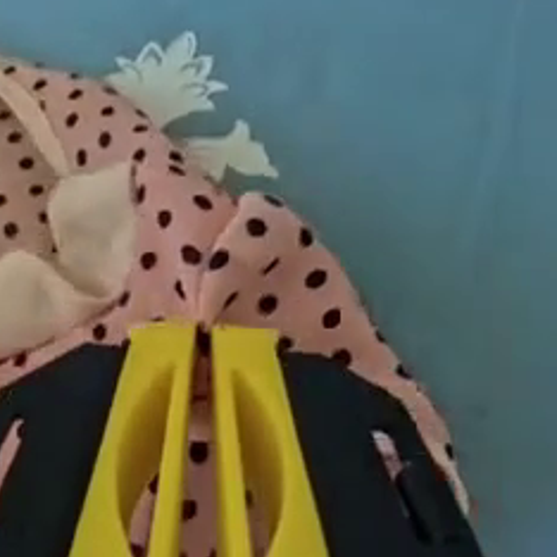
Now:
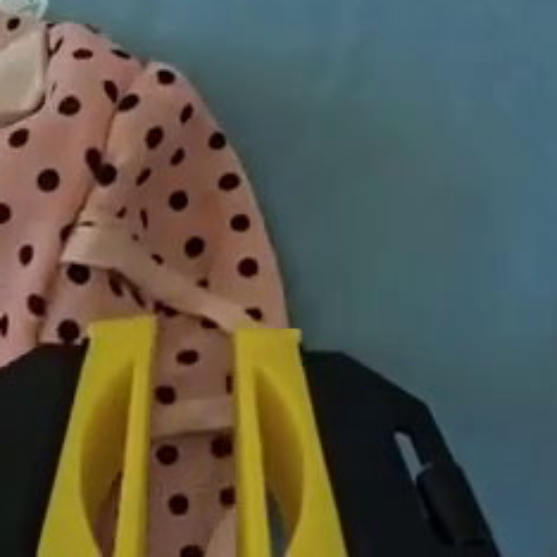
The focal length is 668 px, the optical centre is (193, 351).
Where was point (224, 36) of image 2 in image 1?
[390, 107]
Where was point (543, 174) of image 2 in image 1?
out of view
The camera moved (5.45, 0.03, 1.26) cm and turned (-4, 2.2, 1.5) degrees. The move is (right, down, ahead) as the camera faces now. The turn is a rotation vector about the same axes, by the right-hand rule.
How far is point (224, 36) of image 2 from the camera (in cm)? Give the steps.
Match in image 1: (390, 107)
Lens distortion: too large to triangulate
Depth by eye ≈ 23.3 cm
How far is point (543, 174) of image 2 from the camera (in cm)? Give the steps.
Match in image 1: out of view, so can't triangulate
Depth by eye ≈ 20.3 cm
